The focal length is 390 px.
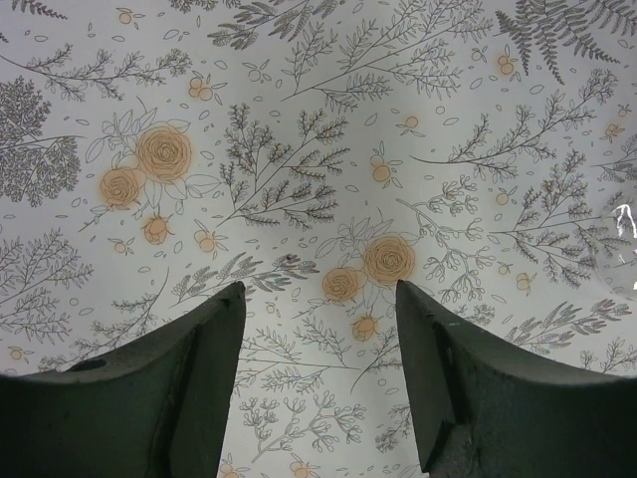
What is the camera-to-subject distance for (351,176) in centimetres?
28.5

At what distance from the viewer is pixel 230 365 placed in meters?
0.126

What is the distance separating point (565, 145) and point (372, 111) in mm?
147

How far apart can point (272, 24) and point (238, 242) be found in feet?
0.507

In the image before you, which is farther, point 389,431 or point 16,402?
point 389,431

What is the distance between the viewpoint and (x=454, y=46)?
0.901 ft

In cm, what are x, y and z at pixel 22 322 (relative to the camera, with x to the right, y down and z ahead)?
(-22.7, 6.2, 29.0)

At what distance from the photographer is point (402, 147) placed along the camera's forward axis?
28.4cm

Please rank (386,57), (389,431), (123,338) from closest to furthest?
(386,57)
(123,338)
(389,431)

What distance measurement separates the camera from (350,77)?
27.5 cm

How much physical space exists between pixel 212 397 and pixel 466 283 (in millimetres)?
240

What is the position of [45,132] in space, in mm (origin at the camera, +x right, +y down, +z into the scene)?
(-196, -75, 271)

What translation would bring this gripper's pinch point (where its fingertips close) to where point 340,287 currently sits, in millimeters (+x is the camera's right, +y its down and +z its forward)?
(14, 16, 147)

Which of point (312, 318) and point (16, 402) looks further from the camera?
point (312, 318)

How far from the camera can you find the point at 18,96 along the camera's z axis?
267mm

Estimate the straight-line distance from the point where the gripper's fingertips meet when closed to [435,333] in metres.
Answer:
0.060

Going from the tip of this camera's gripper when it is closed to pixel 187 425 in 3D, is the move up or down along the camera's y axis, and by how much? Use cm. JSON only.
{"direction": "down", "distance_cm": 2.2}

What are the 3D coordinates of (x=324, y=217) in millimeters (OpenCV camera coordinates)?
(0, -17, 288)

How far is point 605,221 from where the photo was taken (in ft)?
0.976

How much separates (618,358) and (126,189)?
1.333ft

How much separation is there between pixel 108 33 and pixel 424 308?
28.2 cm

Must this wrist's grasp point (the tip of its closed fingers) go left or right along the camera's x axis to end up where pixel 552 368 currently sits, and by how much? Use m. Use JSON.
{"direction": "right", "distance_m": 0.043}

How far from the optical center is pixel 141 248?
0.286m

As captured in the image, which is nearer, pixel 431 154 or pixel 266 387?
pixel 431 154

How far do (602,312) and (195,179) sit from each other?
0.332 meters

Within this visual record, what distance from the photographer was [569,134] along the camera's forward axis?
287 millimetres

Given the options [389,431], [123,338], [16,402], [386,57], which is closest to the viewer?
[16,402]
